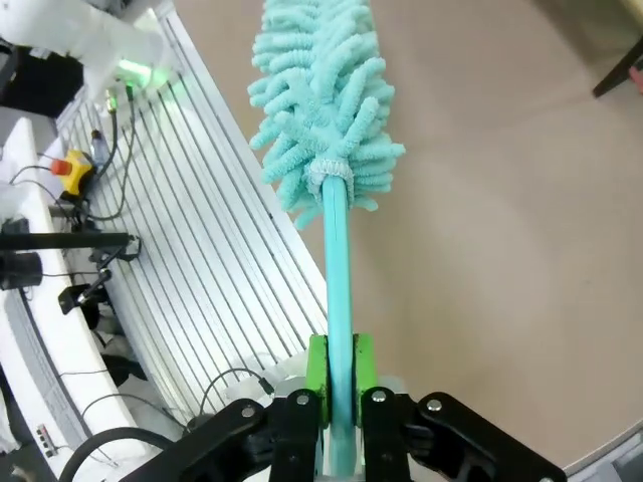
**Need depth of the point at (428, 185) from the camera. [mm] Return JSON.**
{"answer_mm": 377}

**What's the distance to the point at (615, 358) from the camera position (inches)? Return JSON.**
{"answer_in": 12.3}

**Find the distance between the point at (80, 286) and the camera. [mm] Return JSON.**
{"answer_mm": 632}

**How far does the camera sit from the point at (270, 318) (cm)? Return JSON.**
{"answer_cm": 59.2}

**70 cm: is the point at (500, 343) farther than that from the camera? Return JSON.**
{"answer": false}

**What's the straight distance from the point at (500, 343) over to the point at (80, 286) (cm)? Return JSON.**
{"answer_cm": 74.6}

